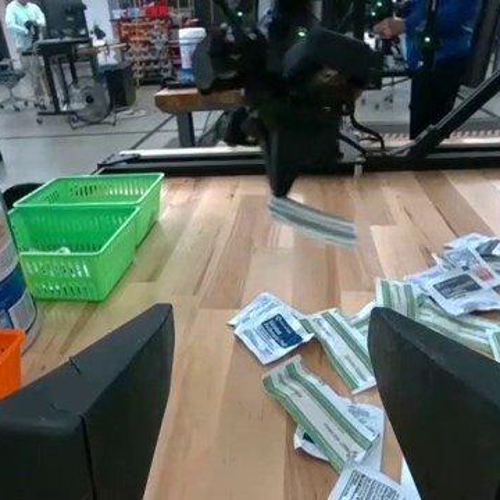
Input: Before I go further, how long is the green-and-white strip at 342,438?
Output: Approx. 8.7 centimetres
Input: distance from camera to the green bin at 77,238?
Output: Approx. 52.5 centimetres
